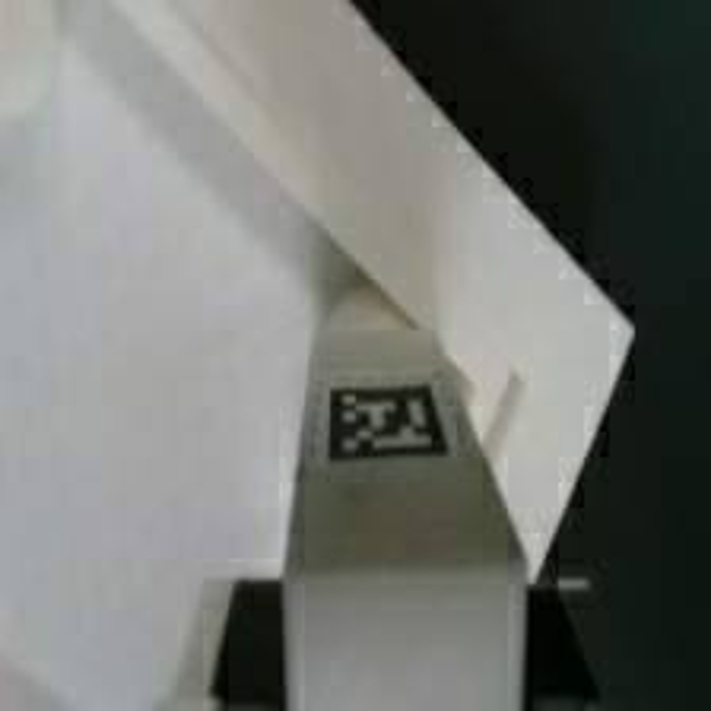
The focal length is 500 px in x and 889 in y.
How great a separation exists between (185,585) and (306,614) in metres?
0.112

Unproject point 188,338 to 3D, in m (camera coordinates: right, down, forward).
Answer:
(-0.050, -0.002, 0.145)

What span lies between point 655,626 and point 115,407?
17.7cm

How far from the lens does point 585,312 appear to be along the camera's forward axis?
122 millimetres

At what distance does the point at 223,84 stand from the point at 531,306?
0.252ft

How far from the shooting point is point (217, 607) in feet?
0.257

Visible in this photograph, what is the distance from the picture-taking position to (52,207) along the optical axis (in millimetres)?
138

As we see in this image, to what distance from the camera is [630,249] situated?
148 millimetres

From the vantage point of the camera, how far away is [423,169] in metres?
0.115

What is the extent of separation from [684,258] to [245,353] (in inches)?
5.14

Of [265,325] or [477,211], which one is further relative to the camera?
[265,325]

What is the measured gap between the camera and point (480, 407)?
12.4 cm

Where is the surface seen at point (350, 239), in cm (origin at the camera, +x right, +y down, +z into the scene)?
(-0.2, -1.5, 11.7)

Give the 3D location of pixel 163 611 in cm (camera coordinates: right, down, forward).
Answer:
(-6.2, 4.6, 15.8)

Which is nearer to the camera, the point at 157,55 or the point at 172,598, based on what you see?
the point at 157,55

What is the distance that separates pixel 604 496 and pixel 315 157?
11.2 cm

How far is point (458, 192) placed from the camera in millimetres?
116

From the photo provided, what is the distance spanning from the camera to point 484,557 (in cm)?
6.1

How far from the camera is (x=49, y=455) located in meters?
0.148

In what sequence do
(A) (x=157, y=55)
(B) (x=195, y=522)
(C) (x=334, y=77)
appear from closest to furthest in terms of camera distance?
(C) (x=334, y=77), (A) (x=157, y=55), (B) (x=195, y=522)

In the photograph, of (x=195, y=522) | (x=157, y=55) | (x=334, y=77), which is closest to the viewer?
(x=334, y=77)

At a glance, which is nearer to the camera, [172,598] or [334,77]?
[334,77]
